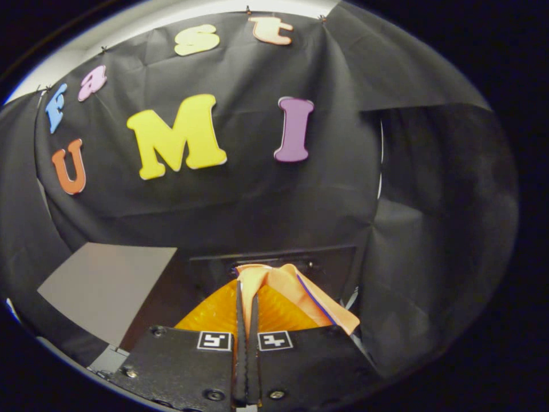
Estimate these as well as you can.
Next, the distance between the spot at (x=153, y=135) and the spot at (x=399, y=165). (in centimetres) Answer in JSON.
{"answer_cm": 90}
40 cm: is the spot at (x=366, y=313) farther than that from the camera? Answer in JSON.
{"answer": true}
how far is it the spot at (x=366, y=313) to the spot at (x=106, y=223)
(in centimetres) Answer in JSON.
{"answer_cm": 141}
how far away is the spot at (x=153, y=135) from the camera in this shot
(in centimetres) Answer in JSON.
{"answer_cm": 51}
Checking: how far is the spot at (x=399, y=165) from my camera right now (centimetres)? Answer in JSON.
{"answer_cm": 55}
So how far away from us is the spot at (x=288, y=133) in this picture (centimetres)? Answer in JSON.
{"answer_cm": 61}
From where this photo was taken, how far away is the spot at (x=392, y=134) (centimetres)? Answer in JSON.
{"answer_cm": 53}
